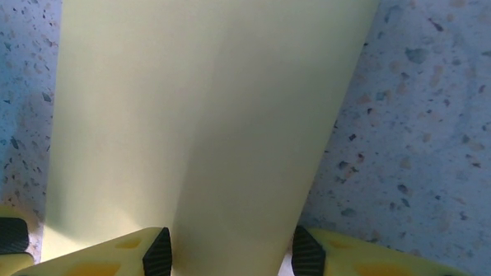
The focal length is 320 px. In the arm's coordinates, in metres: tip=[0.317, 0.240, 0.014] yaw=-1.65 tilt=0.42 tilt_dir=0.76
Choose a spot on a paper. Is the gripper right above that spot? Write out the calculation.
Paper: pixel (208, 58)
Going straight down, the gripper lands at: (238, 235)
Gap right in the picture ≈ -0.008 m
Gap up in the picture ≈ 0.053 m
Picture right, in the arm's axes = (cos(yaw), sin(yaw)) = (cos(-1.65), sin(-1.65)) = (-0.079, -0.997)
Picture up, in the arm's axes = (-sin(yaw), cos(yaw)) = (0.997, -0.079)
Move = gap right × picture right + gap up × picture up = -0.008 × (-0.079, -0.997) + 0.053 × (0.997, -0.079) = (0.053, 0.004) m
New position = tip + move = (0.317, 0.240) + (0.053, 0.004) = (0.370, 0.244) m
Length of the move = √(0.053² + 0.004²) = 0.053 m
Lined up (within 0.02 m)? 0.053 ≥ 0.02, so no
